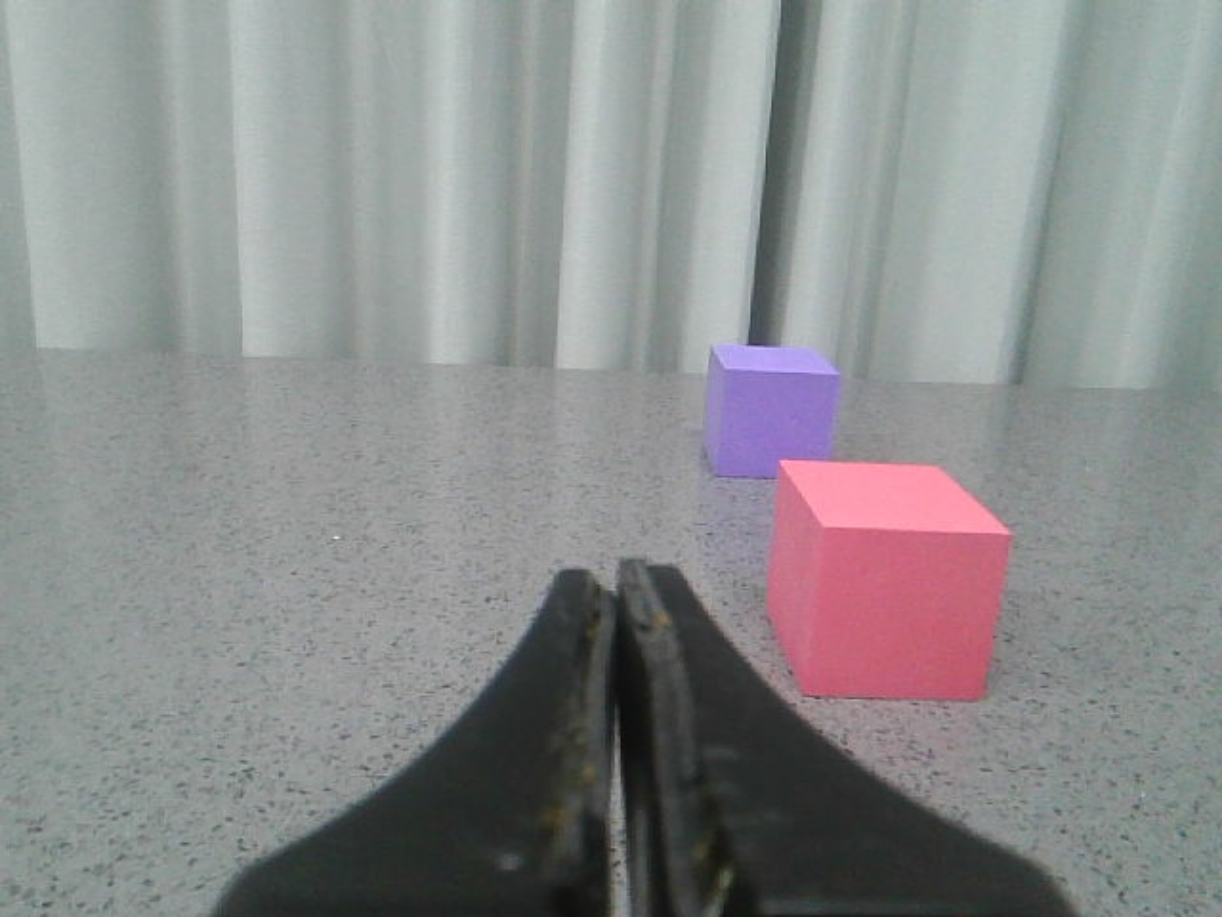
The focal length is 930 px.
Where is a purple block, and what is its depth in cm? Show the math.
Location: (770, 409)
Endpoints: (704, 408), (838, 416)
Span in the image = sqrt((838 - 704)^2 + (416 - 408)^2) = 134 px
Physical span: about 7.2 cm
Depth = focal length * physical span / span in the image = 930 * 7.2 / 134 = 50.0 cm
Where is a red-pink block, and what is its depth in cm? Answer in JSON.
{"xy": [884, 579], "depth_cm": 29.7}
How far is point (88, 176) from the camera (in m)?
0.682
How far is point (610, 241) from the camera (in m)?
0.704
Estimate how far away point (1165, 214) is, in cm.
71.8
